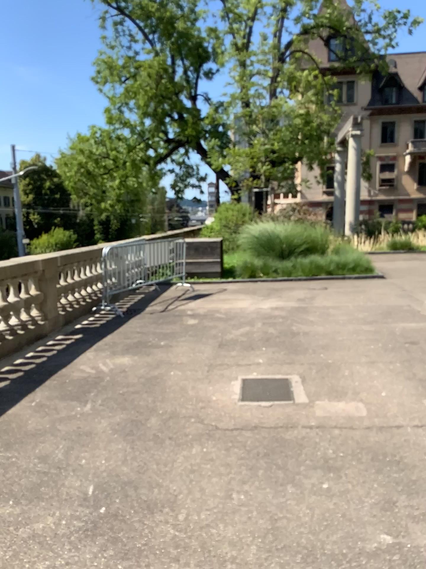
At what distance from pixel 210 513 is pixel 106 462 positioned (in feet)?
2.83

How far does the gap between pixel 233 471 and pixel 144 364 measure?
224 cm

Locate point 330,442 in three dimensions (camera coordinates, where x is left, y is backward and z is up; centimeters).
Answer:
(-76, -300, -106)

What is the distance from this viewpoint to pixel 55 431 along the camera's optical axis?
3402mm

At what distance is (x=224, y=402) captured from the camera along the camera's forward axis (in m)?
3.74

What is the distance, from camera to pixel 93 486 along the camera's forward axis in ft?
8.73

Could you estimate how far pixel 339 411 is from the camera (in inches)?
135

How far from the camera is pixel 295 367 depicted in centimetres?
442

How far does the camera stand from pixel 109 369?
4.74 meters

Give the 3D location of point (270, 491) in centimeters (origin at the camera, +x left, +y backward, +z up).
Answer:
(-32, -252, -115)

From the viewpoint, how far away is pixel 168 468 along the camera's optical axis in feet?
9.20

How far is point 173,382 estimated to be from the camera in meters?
4.25

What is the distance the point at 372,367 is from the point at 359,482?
1.84 meters

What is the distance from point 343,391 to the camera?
3760 mm

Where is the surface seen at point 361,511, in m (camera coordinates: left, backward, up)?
(-0.74, -2.31, -1.15)

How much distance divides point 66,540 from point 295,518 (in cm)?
111
